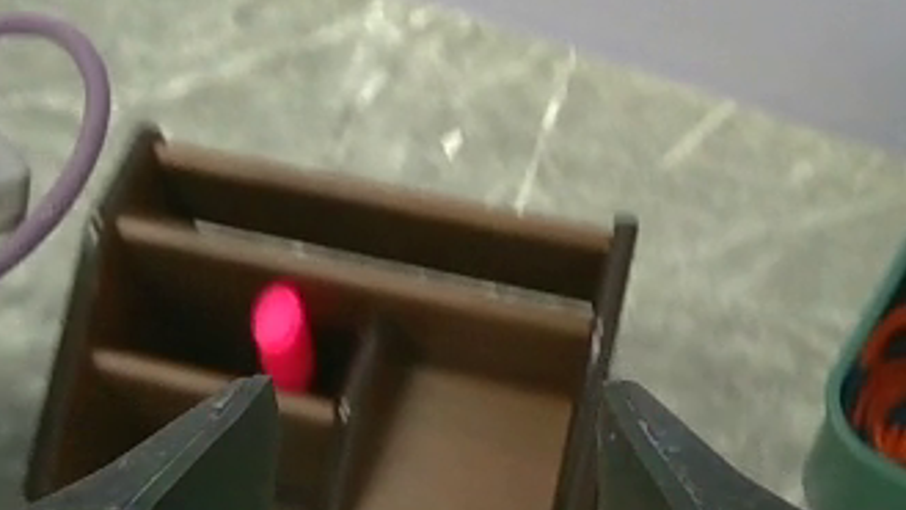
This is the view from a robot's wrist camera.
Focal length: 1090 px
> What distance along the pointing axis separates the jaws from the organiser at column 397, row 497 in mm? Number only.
94
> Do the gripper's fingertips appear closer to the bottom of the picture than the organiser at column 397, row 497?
no
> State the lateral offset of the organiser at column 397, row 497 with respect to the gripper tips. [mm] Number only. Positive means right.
-20
